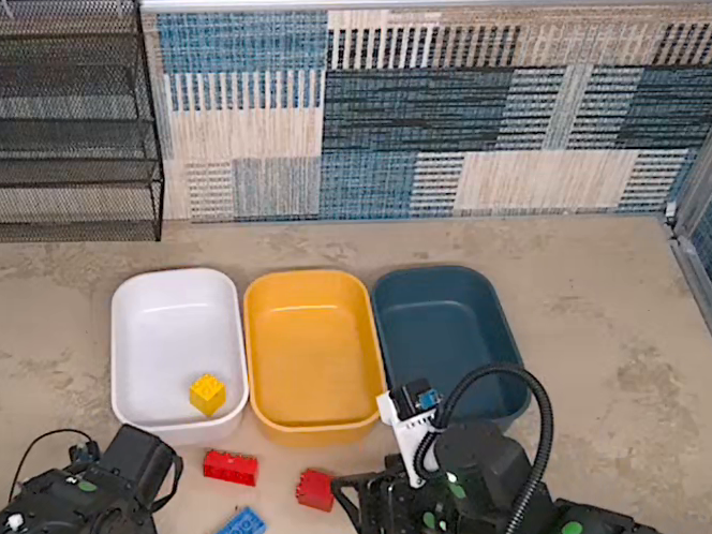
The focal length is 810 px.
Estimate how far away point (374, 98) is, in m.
1.112
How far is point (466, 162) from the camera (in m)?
1.194
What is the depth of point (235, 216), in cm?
126.5
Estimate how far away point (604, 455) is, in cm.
98.8
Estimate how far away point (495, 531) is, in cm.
63.5
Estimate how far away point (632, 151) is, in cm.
118.5
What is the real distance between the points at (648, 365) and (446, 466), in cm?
55.8
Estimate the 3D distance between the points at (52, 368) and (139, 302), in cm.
14.5
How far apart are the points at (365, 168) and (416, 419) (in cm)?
56.0
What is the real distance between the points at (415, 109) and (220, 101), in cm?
27.0
